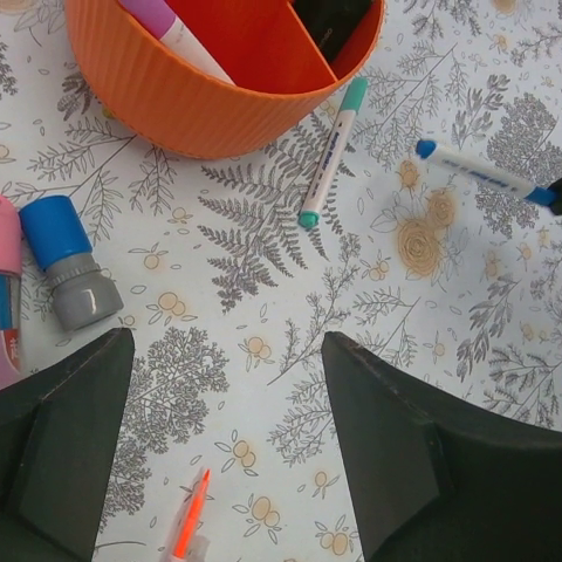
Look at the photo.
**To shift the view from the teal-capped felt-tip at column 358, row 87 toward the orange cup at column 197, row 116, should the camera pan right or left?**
left

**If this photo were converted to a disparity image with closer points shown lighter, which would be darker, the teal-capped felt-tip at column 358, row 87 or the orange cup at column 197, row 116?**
the teal-capped felt-tip

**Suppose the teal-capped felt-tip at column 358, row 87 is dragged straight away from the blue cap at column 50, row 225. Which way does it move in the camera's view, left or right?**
right

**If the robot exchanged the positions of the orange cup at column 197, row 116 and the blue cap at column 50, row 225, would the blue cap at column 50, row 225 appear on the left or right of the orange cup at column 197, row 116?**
right

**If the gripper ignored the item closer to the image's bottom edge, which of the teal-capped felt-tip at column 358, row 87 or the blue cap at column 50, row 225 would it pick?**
the teal-capped felt-tip

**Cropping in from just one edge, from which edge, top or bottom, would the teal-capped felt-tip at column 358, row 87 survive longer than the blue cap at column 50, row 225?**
bottom

